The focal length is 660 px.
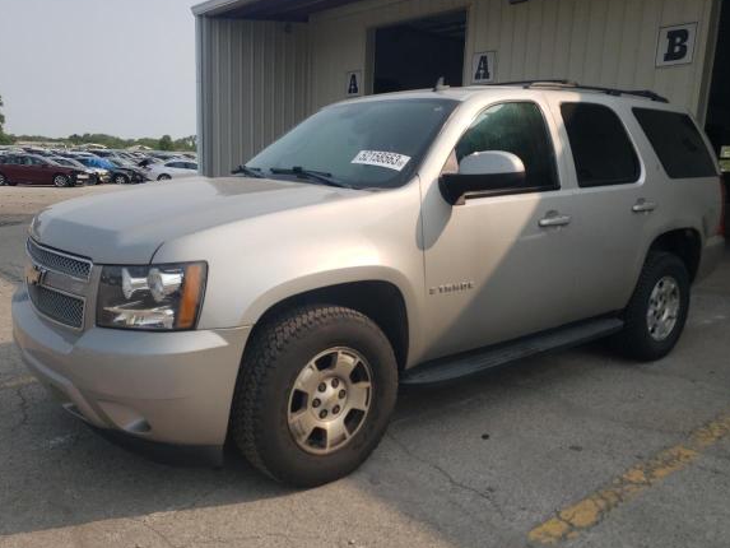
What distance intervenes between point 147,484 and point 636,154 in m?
3.73

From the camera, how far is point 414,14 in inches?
438

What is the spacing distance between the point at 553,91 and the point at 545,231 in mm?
989

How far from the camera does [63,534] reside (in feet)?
8.66

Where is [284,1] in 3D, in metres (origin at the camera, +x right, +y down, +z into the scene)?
(-1.40, -4.74, 11.57)

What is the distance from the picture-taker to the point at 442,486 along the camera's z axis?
10.1 feet

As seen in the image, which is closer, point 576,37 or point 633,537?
point 633,537

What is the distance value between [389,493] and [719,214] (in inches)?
153

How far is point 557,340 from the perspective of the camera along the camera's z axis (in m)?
4.09

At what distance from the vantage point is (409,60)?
16.0m

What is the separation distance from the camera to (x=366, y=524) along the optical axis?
9.06 feet

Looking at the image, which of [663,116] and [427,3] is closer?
[663,116]

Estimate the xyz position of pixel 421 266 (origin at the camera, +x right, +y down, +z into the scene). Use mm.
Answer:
(275, -34, 3241)

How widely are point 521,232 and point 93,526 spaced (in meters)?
2.58

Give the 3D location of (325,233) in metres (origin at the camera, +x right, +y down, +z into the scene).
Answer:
(-0.18, -0.18, 2.92)

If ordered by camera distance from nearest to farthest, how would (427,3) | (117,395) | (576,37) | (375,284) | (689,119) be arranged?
1. (117,395)
2. (375,284)
3. (689,119)
4. (576,37)
5. (427,3)

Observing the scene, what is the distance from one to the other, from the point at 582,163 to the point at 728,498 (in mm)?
2082

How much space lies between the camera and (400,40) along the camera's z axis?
1532 centimetres

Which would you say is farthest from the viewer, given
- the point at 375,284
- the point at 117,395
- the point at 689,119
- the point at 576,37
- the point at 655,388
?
the point at 576,37

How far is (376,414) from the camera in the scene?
124 inches

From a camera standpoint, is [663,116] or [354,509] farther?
[663,116]

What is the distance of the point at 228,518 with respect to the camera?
9.14 feet

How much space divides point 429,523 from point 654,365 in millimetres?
2865
